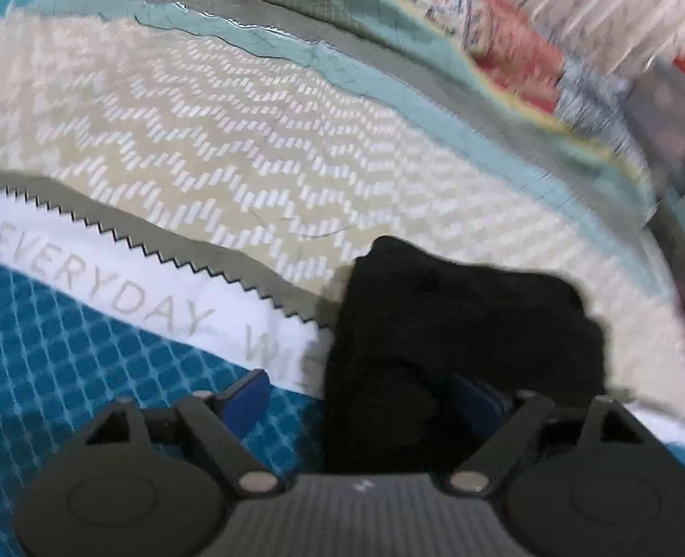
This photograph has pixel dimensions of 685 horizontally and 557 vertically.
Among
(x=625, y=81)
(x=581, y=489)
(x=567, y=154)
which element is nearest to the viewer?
(x=581, y=489)

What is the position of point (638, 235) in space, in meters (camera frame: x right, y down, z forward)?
(0.697, -0.110, 0.619)

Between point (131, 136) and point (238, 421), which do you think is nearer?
point (238, 421)

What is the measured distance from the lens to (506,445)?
0.222 feet

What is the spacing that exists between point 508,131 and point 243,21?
409 mm

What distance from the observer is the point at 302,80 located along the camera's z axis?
0.309 m

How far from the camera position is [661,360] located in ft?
1.248

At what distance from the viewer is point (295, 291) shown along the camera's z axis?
18.7cm

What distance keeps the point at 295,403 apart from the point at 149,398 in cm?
6.7

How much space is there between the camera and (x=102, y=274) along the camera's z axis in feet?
0.449

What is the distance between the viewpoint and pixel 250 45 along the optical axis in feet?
1.030

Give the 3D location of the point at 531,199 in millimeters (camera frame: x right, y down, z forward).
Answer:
(240, -103, 400)

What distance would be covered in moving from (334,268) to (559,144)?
1.915 ft

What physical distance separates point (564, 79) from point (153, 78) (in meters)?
0.726

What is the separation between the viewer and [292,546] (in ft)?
0.143

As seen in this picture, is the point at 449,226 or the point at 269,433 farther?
the point at 449,226

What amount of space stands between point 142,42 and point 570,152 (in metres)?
0.715

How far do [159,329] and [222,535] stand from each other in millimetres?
114

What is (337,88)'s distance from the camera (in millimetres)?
331

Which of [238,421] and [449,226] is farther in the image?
[449,226]

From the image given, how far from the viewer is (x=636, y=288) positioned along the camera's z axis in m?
0.464

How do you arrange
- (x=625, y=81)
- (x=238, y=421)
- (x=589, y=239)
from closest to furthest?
(x=238, y=421) < (x=589, y=239) < (x=625, y=81)

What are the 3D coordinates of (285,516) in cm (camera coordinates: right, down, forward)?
(-1.0, 4.0, 5.0)
